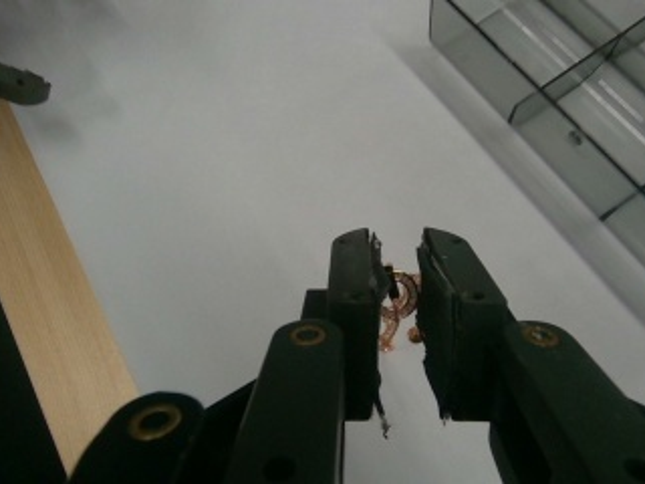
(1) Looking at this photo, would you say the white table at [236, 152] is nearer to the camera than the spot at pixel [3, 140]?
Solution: yes
